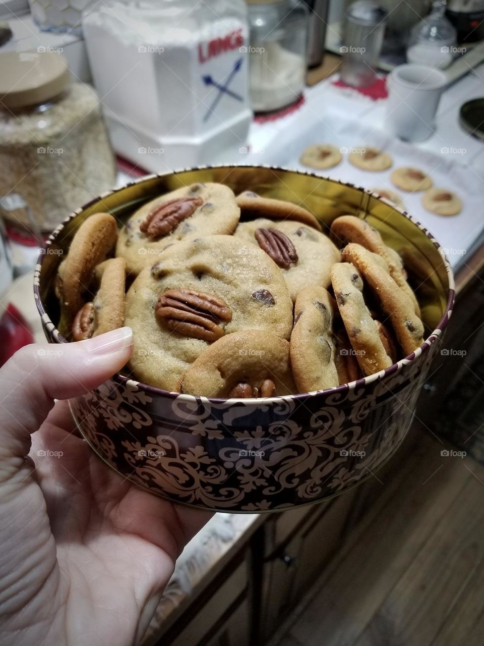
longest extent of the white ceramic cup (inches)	3.1
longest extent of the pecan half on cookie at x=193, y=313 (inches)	1.4
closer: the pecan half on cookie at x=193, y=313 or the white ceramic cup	pecan half on cookie
